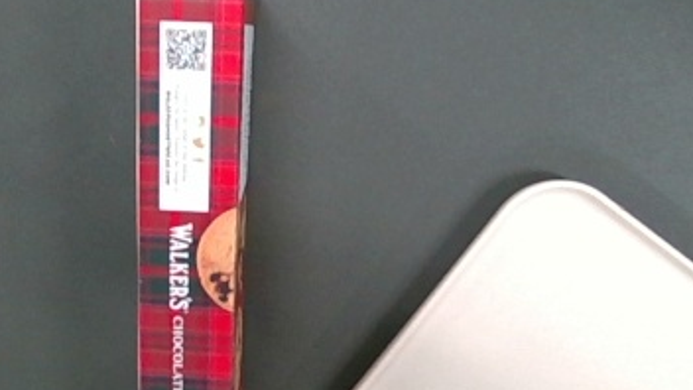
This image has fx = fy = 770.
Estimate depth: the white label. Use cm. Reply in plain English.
The depth at the white label is 29.3cm.

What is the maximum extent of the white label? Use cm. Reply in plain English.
The span of the white label along its longest direction is 7.2cm.

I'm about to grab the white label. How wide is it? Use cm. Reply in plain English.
Side to side, the width of the white label is about 2.0cm.

